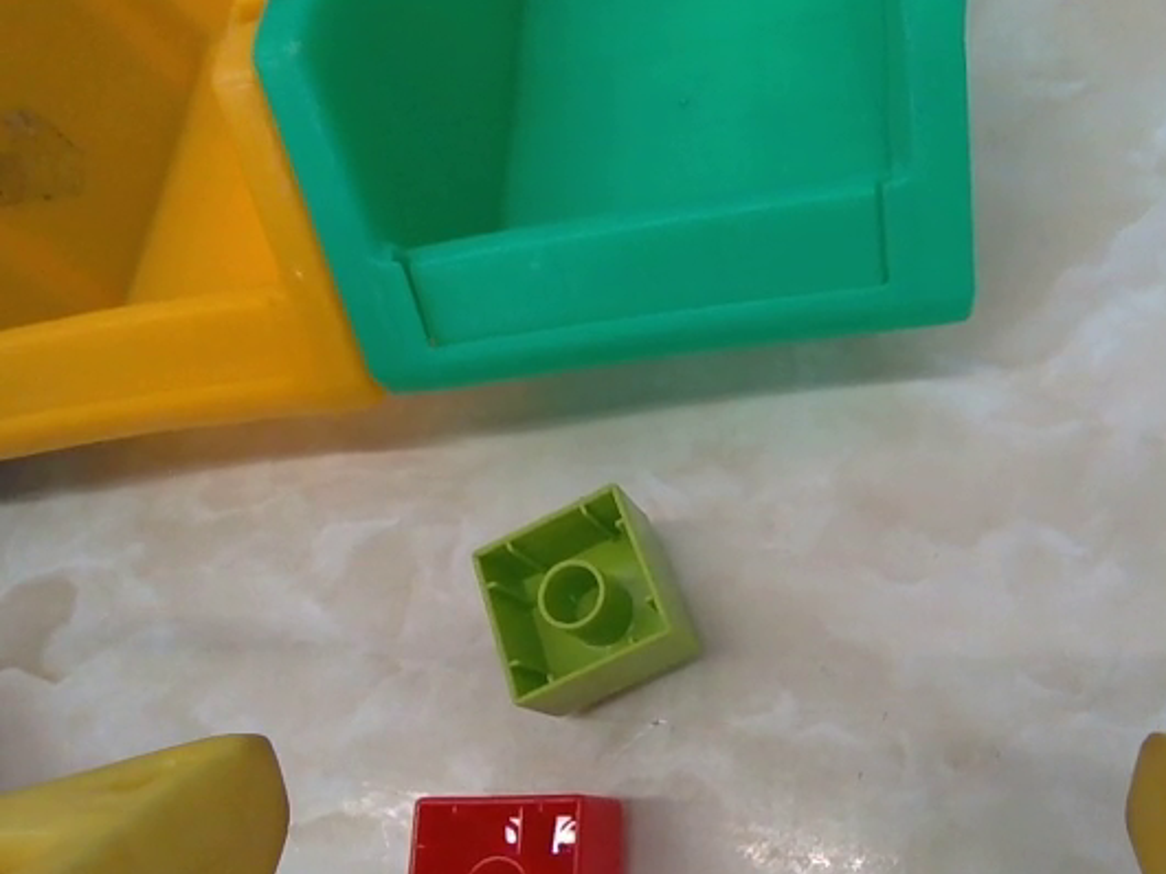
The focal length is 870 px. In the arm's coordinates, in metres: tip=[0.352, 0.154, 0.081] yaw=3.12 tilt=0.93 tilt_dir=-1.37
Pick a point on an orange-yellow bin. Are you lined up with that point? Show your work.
Orange-yellow bin: pixel (132, 345)
Going straight down, the gripper lands at: (814, 813)
Gap right in the picture ≈ -0.136 m
Gap up in the picture ≈ 0.093 m
Picture right, in the arm's axes = (cos(yaw), sin(yaw)) = (cos(3.12), sin(3.12)) = (-1.000, 0.022)
Picture up, in the arm's axes = (-sin(yaw), cos(yaw)) = (-0.022, -1.000)
Move = gap right * picture right + gap up * picture up = -0.136 * (-1.000, 0.022) + 0.093 * (-0.022, -1.000) = (0.134, -0.096) m
Target = tip + move = (0.352, 0.154) + (0.134, -0.096) = (0.486, 0.058) m
Length of the move = sqrt(0.134^2 + (-0.096)^2) = 0.165 m
Lined up (within 0.02 m)? 0.165 >= 0.02, so no
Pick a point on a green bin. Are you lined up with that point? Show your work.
Green bin: pixel (662, 279)
Going straight down, the gripper lands at: (814, 813)
Gap right in the picture ≈ -0.017 m
Gap up in the picture ≈ 0.091 m
Picture right, in the arm's axes = (cos(yaw), sin(yaw)) = (cos(3.12), sin(3.12)) = (-1.000, 0.022)
Picture up, in the arm's axes = (-sin(yaw), cos(yaw)) = (-0.022, -1.000)
Move = gap right * picture right + gap up * picture up = -0.017 * (-1.000, 0.022) + 0.091 * (-0.022, -1.000) = (0.015, -0.091) m
Target = tip + move = (0.352, 0.154) + (0.015, -0.091) = (0.367, 0.063) m
Length of the move = sqrt(0.015^2 + (-0.091)^2) = 0.092 m
Lined up (within 0.02 m)? 0.092 >= 0.02, so no
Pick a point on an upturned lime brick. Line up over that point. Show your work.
Upturned lime brick: pixel (587, 624)
Going straight down, the gripper lands at: (814, 813)
Gap right in the picture ≈ -0.036 m
Gap up in the picture ≈ 0.031 m
Picture right, in the arm's axes = (cos(yaw), sin(yaw)) = (cos(3.12), sin(3.12)) = (-1.000, 0.022)
Picture up, in the arm's axes = (-sin(yaw), cos(yaw)) = (-0.022, -1.000)
Move = gap right * picture right + gap up * picture up = -0.036 * (-1.000, 0.022) + 0.031 * (-0.022, -1.000) = (0.035, -0.032) m
Target = tip + move = (0.352, 0.154) + (0.035, -0.032) = (0.387, 0.122) m
Length of the move = sqrt(0.035^2 + (-0.032)^2) = 0.047 m
Lined up before moving (within 0.02 m)? 0.047 >= 0.02, so no
